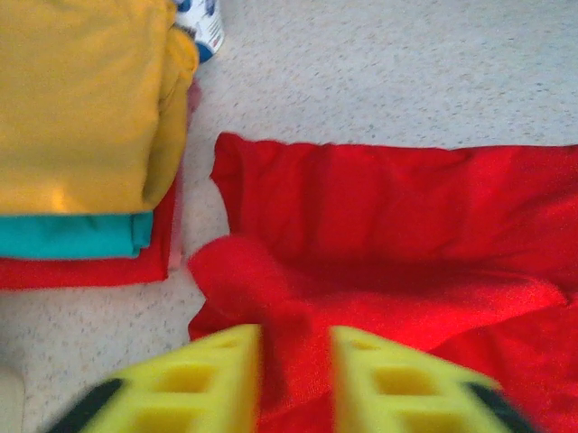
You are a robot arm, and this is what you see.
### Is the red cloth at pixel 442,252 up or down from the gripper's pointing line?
down

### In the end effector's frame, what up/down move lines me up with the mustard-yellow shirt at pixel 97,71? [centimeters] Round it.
up: 5 cm

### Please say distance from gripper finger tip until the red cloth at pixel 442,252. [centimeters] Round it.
19 cm

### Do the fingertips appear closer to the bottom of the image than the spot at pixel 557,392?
no

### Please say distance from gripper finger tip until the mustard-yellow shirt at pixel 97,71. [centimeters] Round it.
24 cm

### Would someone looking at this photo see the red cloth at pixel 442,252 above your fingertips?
yes

